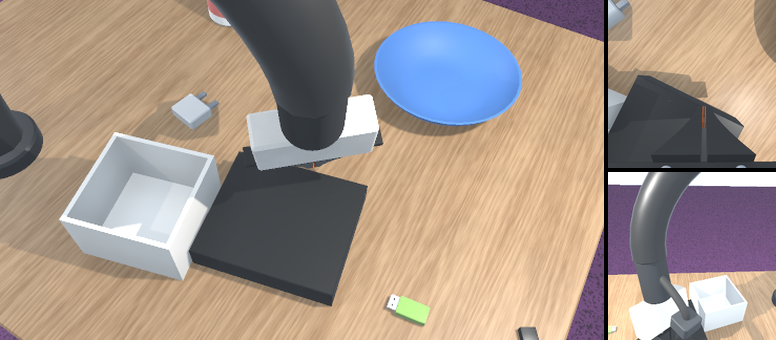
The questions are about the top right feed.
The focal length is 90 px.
Question: How much left-right adjustment before the fingers are lined up with the charger? Answer in a sentence.
Answer: To be in line with the charger, the fingertips should slide 11.5 centimeters to the left.

Question: How far away from the viewer does the charger sit? Answer in a sentence.
Answer: In camera coordinates, the charger has a depth of 10.9 centimeters.

Question: Q: Based on the wrist camera image, which vertical direction must the end effector shift to point directly at the charger? Answer in a sentence.
Answer: In my own camera frame, to point at the charger I have to go up.

